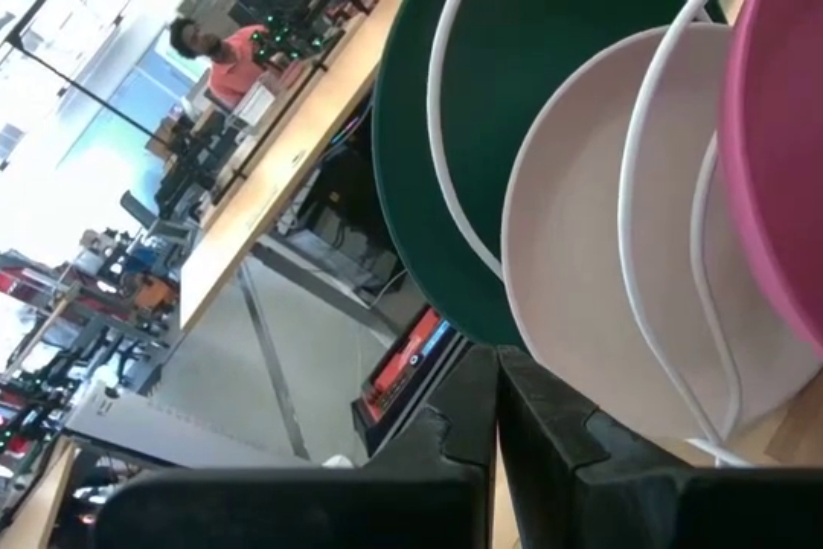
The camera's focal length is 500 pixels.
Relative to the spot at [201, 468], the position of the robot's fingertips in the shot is higher.
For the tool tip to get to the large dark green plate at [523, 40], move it 0.9 in right, 3.2 in up and 6.2 in forward.
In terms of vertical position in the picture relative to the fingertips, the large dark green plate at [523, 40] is further up.
